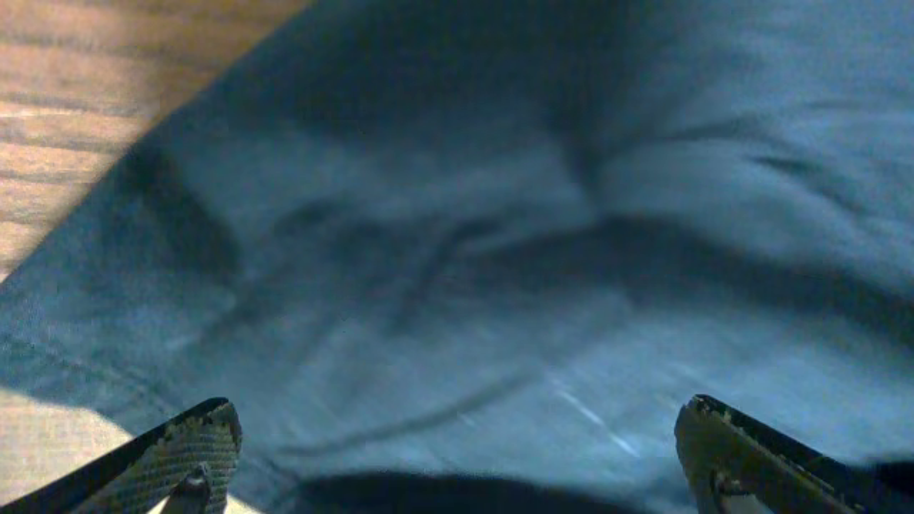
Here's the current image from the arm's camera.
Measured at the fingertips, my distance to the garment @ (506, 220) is 6 centimeters.
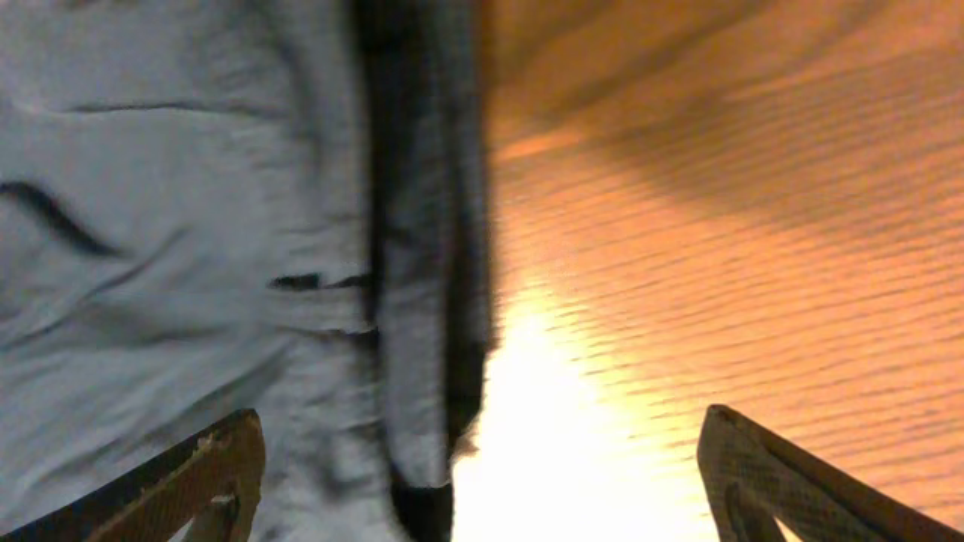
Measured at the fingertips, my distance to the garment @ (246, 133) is 15 centimeters.
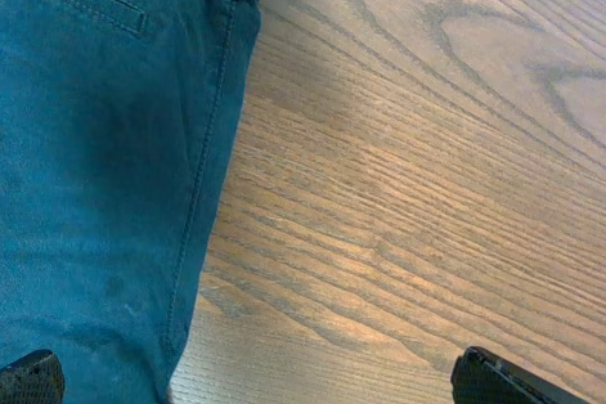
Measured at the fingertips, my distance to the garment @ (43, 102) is 16 centimeters.
